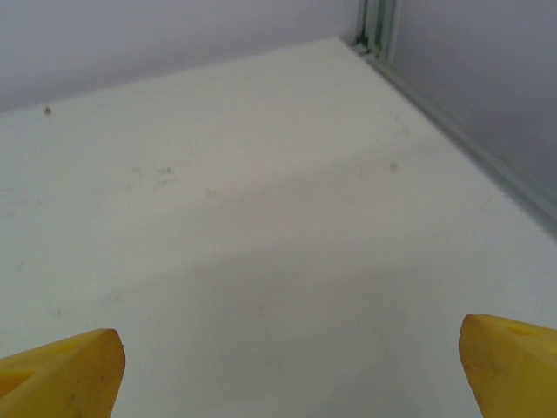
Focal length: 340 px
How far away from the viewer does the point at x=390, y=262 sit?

0.209 metres

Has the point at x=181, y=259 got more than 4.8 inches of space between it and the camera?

yep

